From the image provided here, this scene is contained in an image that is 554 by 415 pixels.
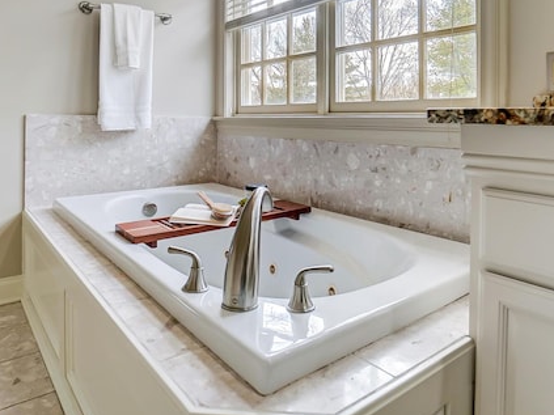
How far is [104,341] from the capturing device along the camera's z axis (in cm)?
120

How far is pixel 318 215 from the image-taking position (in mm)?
2039

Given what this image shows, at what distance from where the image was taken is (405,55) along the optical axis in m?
1.87

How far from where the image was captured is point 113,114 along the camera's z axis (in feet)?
8.55

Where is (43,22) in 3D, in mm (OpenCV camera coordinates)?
(-1192, -949, 2439)

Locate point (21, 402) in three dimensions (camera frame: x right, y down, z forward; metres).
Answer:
(-0.86, 0.66, 1.61)

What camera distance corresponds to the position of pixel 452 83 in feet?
5.55

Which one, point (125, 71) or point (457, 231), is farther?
point (125, 71)

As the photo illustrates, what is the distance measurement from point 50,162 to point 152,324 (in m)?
1.77

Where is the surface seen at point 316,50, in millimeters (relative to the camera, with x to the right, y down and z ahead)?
(200, -787, 2298)

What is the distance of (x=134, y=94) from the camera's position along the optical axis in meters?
2.67

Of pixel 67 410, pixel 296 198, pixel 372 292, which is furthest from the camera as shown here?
pixel 296 198

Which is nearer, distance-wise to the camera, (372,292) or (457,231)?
(372,292)

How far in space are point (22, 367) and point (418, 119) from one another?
180 centimetres

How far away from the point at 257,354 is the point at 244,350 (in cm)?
4

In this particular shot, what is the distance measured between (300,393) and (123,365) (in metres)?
0.45

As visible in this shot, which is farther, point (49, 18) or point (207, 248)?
point (49, 18)

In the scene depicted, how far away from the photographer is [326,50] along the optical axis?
2.22 metres

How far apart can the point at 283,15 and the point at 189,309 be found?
1.90 metres

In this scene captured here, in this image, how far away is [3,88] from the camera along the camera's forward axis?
7.79 feet

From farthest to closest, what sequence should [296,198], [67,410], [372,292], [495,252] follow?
[296,198], [67,410], [372,292], [495,252]

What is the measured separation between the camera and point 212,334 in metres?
0.97

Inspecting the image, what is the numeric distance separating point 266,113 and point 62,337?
64.8 inches
